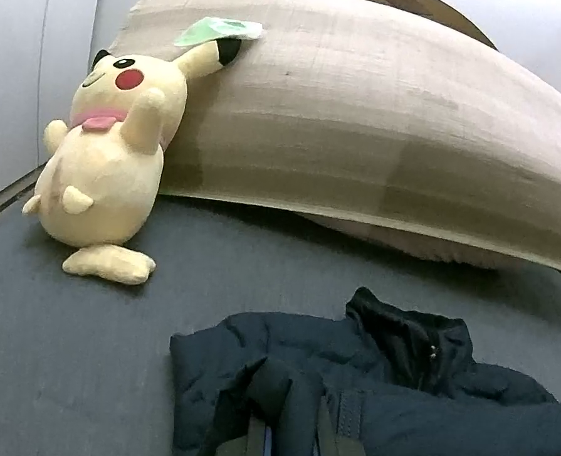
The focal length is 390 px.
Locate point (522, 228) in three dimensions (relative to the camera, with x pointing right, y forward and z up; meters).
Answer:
(0.433, 0.597, 0.019)

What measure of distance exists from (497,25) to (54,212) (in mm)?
1899

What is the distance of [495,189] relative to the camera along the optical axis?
583 millimetres

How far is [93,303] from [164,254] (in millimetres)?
137

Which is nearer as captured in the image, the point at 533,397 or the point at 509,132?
the point at 533,397

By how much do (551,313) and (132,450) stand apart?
33.00 inches

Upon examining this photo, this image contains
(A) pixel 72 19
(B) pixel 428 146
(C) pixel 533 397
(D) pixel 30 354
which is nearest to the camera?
(D) pixel 30 354

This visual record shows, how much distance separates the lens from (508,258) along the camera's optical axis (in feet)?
2.276

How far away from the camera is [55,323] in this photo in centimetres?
36.1

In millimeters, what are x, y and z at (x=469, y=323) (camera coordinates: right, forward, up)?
(313, 564, -145)

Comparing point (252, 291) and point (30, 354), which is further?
point (252, 291)

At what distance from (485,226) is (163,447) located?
1.967 feet

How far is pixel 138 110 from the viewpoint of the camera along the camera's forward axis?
446mm

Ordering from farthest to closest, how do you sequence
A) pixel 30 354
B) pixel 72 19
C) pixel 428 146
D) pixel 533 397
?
1. pixel 72 19
2. pixel 428 146
3. pixel 533 397
4. pixel 30 354

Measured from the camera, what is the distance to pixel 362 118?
1.934ft

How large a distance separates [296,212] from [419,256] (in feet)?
0.805

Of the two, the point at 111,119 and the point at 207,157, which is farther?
the point at 207,157

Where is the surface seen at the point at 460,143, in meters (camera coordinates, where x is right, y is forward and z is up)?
(0.291, 0.577, 0.151)

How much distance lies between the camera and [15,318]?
35.1cm

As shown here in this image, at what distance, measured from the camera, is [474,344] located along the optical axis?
0.519m

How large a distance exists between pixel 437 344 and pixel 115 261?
39.4 centimetres

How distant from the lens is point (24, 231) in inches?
19.56

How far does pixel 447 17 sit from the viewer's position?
1394 millimetres
